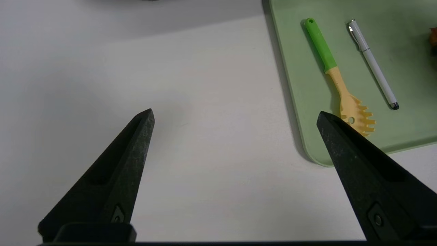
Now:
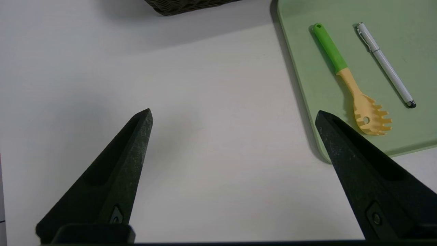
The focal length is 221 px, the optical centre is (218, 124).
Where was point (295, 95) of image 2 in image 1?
[284, 93]
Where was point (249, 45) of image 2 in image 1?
[238, 38]
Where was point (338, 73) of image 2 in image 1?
[327, 71]
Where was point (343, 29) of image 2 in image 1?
[335, 26]
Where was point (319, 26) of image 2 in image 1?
[311, 21]
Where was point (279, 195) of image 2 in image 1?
[263, 193]
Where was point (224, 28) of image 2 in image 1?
[212, 18]
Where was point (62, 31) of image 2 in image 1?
[31, 9]
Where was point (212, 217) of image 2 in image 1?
[195, 214]
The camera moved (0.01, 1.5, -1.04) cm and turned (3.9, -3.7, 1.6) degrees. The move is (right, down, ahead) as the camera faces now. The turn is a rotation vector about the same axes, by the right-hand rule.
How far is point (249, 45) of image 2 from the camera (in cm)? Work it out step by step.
In image 1: (238, 38)
Lens distortion: small
Corrected for the turn = (238, 38) rotated by (-3.9, 3.7, -1.6) degrees = (250, 54)
Shift in y = 54 - 45 = 9 px, too small to triangulate
Depth by eye ≈ 32.1 cm
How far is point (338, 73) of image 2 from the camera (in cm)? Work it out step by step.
In image 1: (327, 71)
Lens distortion: small
Corrected for the turn = (327, 71) rotated by (-3.9, 3.7, -1.6) degrees = (342, 82)
Shift in y = 82 - 73 = 9 px, too small to triangulate
Depth by eye ≈ 30.0 cm
